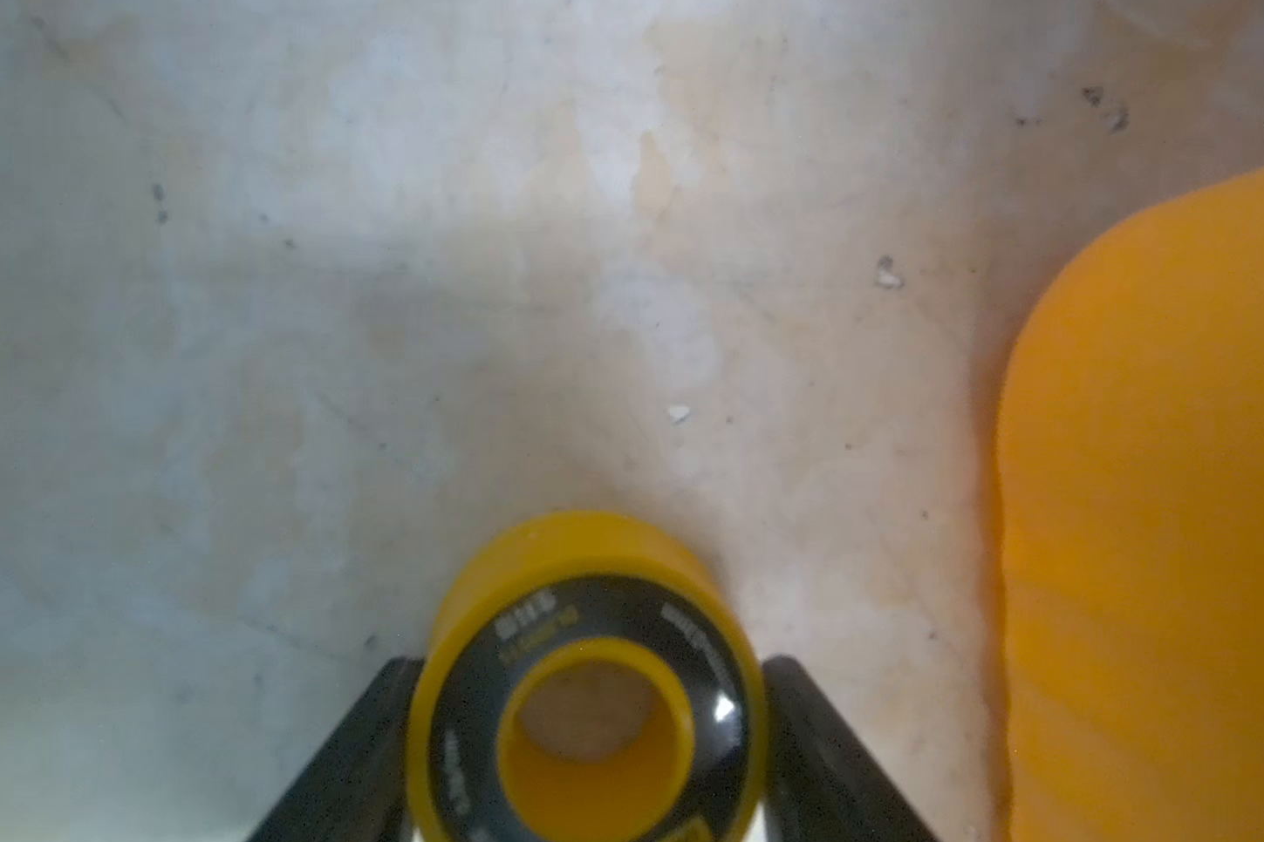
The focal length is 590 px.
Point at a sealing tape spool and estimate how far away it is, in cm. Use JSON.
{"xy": [584, 594], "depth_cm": 7.9}
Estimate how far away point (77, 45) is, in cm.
9.4
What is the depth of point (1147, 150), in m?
0.114
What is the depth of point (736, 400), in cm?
10.6
